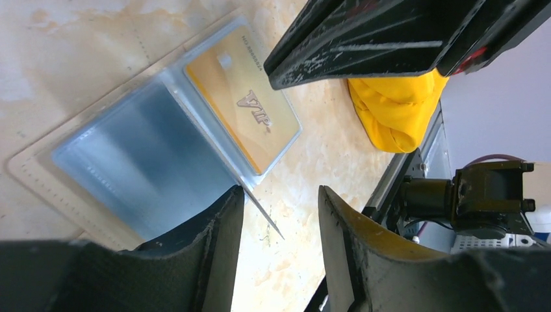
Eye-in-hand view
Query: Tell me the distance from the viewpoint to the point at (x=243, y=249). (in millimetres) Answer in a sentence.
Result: In camera coordinates, the point at (x=243, y=249) has a depth of 198 millimetres.
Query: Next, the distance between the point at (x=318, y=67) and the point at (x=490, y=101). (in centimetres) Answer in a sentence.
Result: In the real scene, the point at (x=318, y=67) and the point at (x=490, y=101) are separated by 60.6 centimetres, point to point.
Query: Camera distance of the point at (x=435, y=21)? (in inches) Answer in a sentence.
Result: Along the camera's viewing axis, the point at (x=435, y=21) is 4.5 inches out.
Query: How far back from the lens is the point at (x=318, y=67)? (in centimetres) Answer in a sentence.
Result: Measured from the camera, the point at (x=318, y=67) is 13.5 centimetres away.
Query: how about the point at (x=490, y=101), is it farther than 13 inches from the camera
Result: Yes.
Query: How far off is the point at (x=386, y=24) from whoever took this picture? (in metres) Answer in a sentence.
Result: The distance from the camera to the point at (x=386, y=24) is 0.118 metres.
